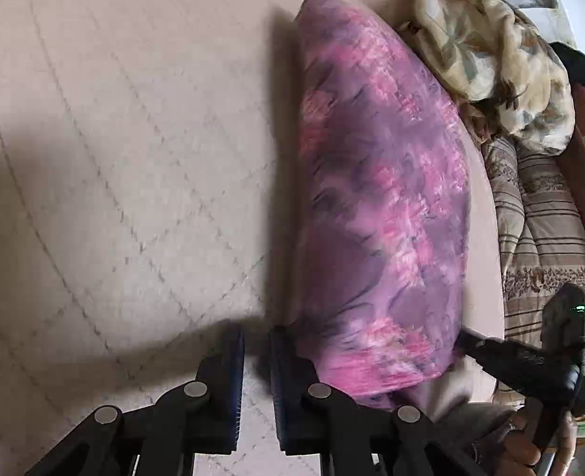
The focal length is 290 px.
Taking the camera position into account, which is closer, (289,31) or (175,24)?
(175,24)

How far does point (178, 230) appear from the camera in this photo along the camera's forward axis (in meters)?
0.12

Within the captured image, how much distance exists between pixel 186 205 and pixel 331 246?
0.225ft

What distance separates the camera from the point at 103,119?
109 mm

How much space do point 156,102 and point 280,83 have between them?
0.09 m

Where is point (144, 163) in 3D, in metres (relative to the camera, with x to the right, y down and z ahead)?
(-0.068, -0.036, 0.119)

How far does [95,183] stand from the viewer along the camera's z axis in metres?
0.10

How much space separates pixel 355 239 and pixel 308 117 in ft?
0.24

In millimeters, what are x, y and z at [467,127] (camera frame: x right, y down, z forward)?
(380, -235, 507)

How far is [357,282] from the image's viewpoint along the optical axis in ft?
0.38

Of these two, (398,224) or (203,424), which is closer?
(203,424)

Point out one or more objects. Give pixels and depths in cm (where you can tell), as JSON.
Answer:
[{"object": "striped blanket", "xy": [543, 215]}, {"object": "quilted cushion", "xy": [94, 143], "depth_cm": 10.6}, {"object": "cream patterned cloth", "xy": [491, 59]}, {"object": "purple floral garment", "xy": [383, 215], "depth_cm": 12.7}]

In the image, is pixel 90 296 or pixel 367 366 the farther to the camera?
pixel 367 366

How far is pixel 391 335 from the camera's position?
12.7 centimetres

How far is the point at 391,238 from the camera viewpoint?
0.13 metres

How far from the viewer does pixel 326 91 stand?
5.61 inches

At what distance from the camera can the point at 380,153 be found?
133 millimetres

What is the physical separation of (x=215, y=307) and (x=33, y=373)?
0.09 meters
